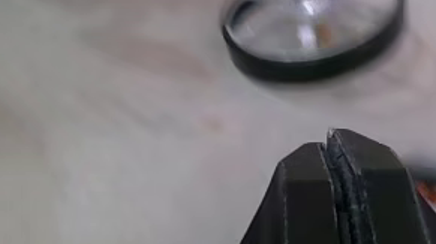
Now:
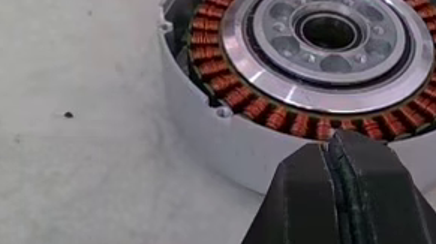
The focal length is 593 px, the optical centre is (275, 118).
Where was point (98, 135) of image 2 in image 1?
out of view
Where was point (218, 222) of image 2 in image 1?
out of view
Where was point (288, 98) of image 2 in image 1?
out of view
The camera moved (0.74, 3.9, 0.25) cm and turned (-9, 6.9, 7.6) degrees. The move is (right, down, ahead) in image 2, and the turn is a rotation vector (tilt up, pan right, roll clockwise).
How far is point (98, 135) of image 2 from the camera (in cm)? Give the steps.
Match in image 1: out of view, so can't triangulate
Estimated depth ≈ 16.7 cm
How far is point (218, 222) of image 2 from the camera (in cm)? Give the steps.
Match in image 1: out of view, so can't triangulate
Estimated depth ≈ 15.0 cm
